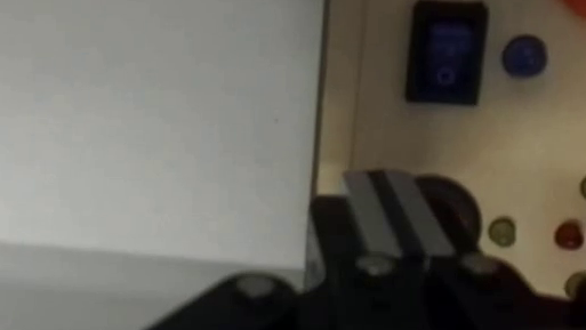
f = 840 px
Prompt: How far from the camera would you say the surface at x=499, y=176 is? Roughly is fine.
Response: It's roughly 188 millimeters from the lens.

Prompt: Are the camera and the surface at x=354, y=281 separated by more than 300 millimeters?
Response: Nope.

Prompt: Please tell me whether the surface at x=57, y=179 or the surface at x=316, y=294 is farther from the camera.
Response: That would be the surface at x=57, y=179.

Prompt: Is it the case that the surface at x=285, y=267 lies farther from the camera than the surface at x=335, y=175?
Response: Yep.

Prompt: Give the depth of the surface at x=72, y=275 relative to the camera. Roughly is fine.
Response: Estimated at 223 millimeters.

Prompt: Kindly provide the distance between the surface at x=57, y=179 and the surface at x=335, y=175. Roughly is fine.
Response: Best guess: 77 millimeters.

